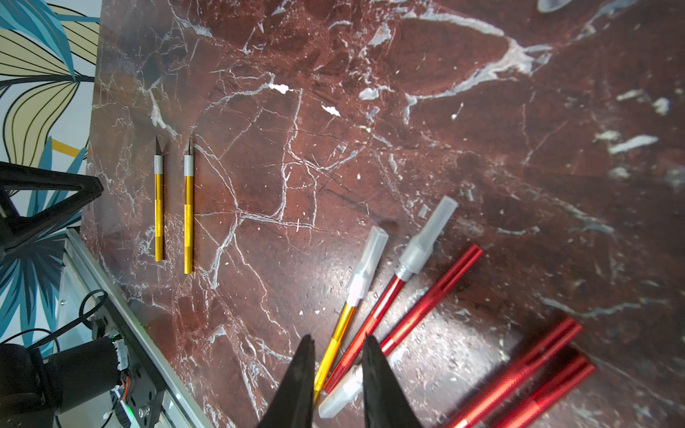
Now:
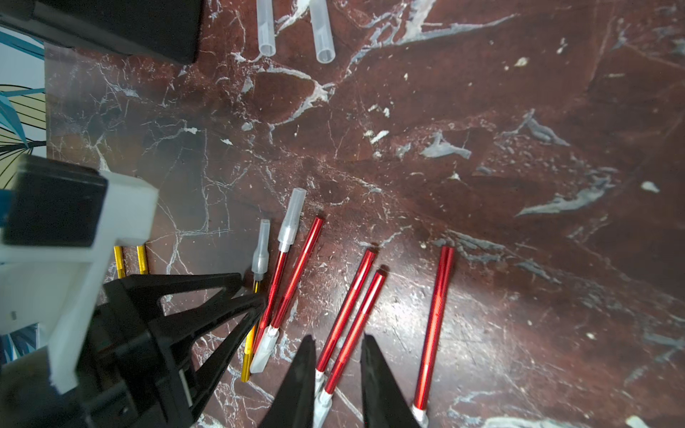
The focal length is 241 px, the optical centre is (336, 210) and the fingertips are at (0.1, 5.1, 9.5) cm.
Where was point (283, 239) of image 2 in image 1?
[406, 262]
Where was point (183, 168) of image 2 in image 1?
[260, 135]
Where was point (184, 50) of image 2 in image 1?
out of view
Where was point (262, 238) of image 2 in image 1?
[371, 252]
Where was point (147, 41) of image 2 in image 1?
out of view
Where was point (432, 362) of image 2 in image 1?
out of view
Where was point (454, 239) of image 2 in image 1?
out of view
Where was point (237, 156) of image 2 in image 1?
[344, 132]
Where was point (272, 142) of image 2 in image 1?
[407, 122]
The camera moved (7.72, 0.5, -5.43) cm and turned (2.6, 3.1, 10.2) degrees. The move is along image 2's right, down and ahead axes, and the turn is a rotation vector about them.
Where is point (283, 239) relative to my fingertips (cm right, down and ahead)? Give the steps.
In image 1: (406, 262)
Lens distortion: small
Without the rotation = (406, 262) rotated by (-2.6, -3.1, -10.2) degrees = (402, 261)
Shift in x = 402 − 283 = 119 px
Pixels from centre = 402 − 336 = 66 px
Depth = (focal length × move right − pixels from centre × move ahead) / shift = (241 × 7.72 − 66 × (-5.43)) / 119 = (1860.52 − (-358.38)) / 119 = 2218.9 / 119 = 18.6 cm
Right of the camera = (x − centre x) × depth / focal length = (283 − 336) × 18.6 / 241 = -4.1 cm
Down from the camera = (y − centre y) × depth / focal length = (239 − 210) × 18.6 / 241 = 2.2 cm
From the fingertips = (right, down, depth) − fingertips = (-4.1, 2.2, 18.6) − (0.1, 5.1, 9.5) = (-4.2, -2.9, 9.1) cm
Would closing now pinch that exact spot? no
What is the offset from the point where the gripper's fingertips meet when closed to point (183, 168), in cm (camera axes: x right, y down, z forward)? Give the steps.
In image 1: (260, 135)
Lens distortion: small
Without the rotation = (260, 135) rotated by (-2.6, -3.1, -10.2) degrees = (235, 161)
Shift in x = 235 − 183 = 52 px
Pixels from centre = 235 − 336 = -101 px
Depth = (focal length × move right − pixels from centre × move ahead) / shift = (241 × 7.72 − (-101) × (-5.43)) / 52 = (1860.52 − 548.43) / 52 = 1312.09 / 52 = 25.2 cm
Right of the camera ≈ -15.9 cm
Down from the camera ≈ -4.1 cm
From the fingertips = (right, down, depth) − fingertips = (-15.9, -4.1, 25.2) − (0.1, 5.1, 9.5) = (-16.0, -9.2, 15.7) cm
Would closing now pinch that exact spot? no
